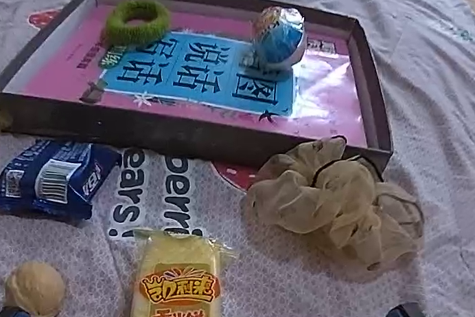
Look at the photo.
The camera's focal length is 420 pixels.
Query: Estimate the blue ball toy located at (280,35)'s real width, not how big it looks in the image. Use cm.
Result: 4.6 cm.
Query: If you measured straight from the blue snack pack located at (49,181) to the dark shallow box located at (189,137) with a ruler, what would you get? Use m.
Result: 0.099 m.
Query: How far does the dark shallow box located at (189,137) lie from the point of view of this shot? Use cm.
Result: 28.4 cm.
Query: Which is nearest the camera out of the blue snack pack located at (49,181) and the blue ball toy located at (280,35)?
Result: The blue snack pack.
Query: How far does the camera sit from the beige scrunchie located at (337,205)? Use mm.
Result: 213 mm.
